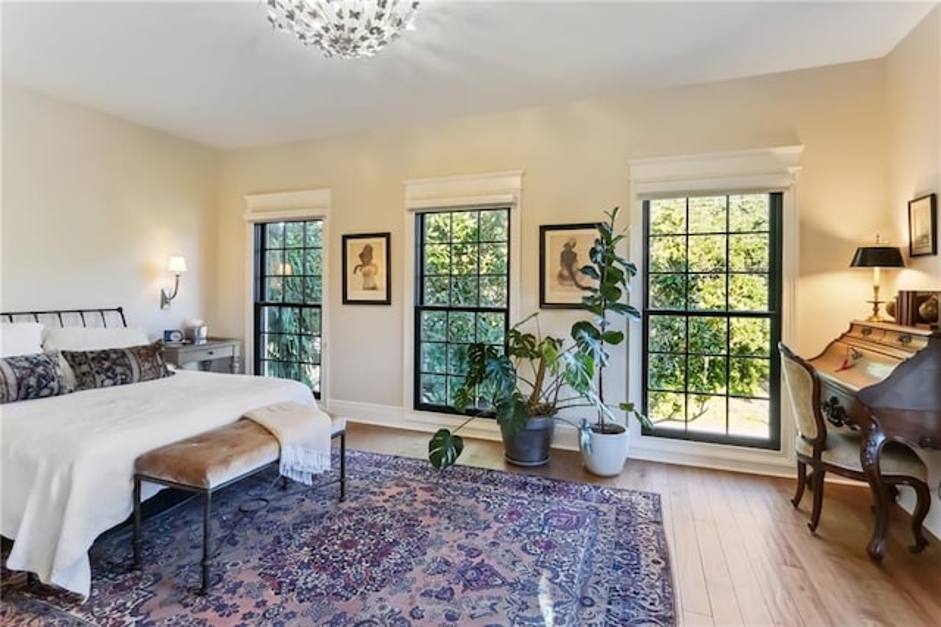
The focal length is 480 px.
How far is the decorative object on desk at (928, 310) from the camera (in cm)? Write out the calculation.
Edges: (935, 293), (935, 328)
Real size ≈ 18.4 cm
Size in the image = 328 - 293 = 35 px
Depth = focal length * real size / size in the image = 480 * 18.4 / 35 = 252.3 cm
